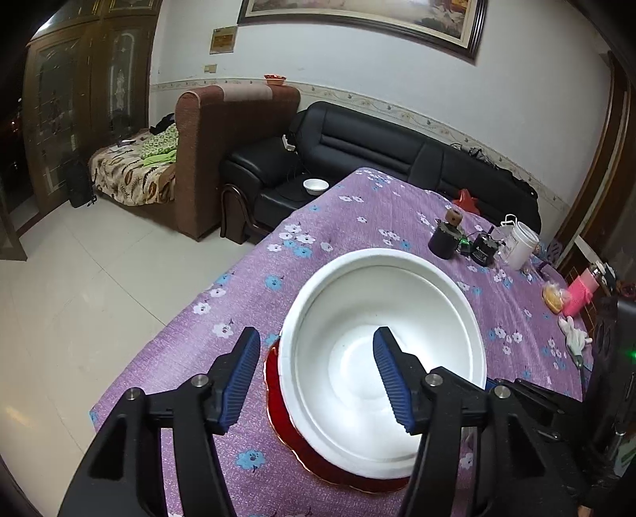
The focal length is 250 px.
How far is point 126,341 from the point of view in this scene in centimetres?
86.0

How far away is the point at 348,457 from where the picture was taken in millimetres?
102

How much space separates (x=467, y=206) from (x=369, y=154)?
0.689 m

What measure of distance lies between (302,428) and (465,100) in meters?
1.914

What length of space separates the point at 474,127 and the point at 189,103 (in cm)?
176.2

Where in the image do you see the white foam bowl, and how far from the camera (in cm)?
(344, 358), 16.6 cm

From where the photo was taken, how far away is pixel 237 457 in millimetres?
151

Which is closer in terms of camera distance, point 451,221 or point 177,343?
point 177,343

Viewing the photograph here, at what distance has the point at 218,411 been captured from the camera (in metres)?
0.062

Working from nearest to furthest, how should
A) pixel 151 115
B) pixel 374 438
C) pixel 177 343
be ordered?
pixel 374 438 < pixel 177 343 < pixel 151 115

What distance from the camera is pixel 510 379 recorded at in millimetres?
259

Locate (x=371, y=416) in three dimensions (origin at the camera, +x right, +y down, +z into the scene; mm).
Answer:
(36, 99, 139)

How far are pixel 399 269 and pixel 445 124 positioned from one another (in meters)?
1.738

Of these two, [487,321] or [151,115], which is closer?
[487,321]

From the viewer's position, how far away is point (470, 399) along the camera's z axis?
6.8cm

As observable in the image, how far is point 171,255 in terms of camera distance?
4.261 ft

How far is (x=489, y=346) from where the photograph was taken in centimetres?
30.0

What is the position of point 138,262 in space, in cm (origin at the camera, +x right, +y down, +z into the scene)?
(-108.8, -3.0, 119.6)
